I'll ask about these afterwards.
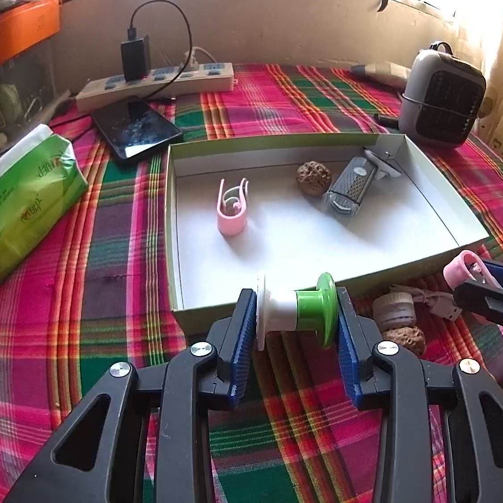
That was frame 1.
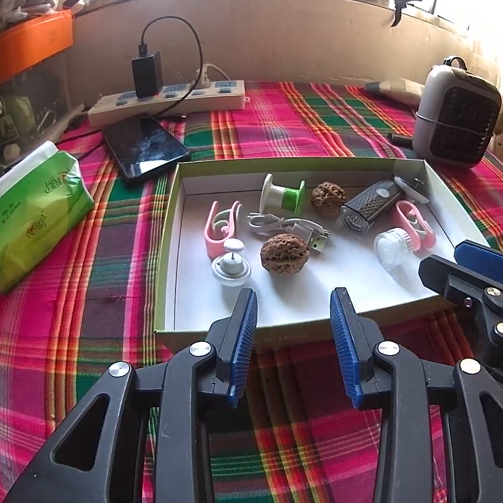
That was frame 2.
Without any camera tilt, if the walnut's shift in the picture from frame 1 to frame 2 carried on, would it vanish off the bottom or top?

Bottom.

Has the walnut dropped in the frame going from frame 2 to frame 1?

No.

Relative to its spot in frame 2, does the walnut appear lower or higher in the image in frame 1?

Higher.

